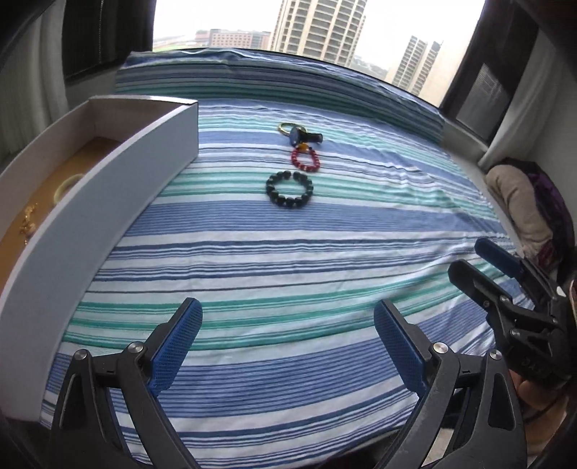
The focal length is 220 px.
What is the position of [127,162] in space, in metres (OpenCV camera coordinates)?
(-0.174, -0.083, 0.186)

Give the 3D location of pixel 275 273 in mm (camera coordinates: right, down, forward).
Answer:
(-12, 38, 245)

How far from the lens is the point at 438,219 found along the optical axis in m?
0.387

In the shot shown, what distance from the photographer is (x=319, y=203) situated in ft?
1.074

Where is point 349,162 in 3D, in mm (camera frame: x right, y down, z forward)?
(129, -155, 422)

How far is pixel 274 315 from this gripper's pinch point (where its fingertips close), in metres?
0.096

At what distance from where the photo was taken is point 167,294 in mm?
201

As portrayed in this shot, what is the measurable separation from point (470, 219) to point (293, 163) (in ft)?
1.562

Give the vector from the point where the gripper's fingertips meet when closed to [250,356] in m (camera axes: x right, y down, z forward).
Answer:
(-0.033, 0.075, 0.055)

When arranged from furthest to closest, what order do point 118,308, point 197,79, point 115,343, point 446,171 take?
point 446,171 > point 197,79 > point 118,308 > point 115,343

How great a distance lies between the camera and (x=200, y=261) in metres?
0.231

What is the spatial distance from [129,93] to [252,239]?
616mm

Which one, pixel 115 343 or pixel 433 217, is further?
pixel 433 217

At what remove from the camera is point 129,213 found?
22.4 cm

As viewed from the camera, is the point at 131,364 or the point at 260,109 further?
the point at 260,109

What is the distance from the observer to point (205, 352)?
0.582ft

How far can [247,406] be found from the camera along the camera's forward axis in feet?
0.512

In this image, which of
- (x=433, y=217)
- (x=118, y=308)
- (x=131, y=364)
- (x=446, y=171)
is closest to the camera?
(x=131, y=364)

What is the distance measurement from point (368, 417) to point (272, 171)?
14.33 inches

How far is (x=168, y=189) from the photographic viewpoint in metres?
0.283

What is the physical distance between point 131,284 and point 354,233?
0.958 ft

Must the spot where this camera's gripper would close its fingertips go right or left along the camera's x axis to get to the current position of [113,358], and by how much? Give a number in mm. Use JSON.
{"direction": "left", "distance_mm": 65}

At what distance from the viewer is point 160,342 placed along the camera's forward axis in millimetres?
71

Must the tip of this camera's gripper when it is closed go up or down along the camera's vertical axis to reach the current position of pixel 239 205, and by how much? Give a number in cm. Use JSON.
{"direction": "up", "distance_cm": 8.0}

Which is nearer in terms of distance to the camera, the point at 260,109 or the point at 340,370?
the point at 340,370

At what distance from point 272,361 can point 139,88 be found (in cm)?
72.6

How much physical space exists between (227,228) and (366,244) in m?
0.189
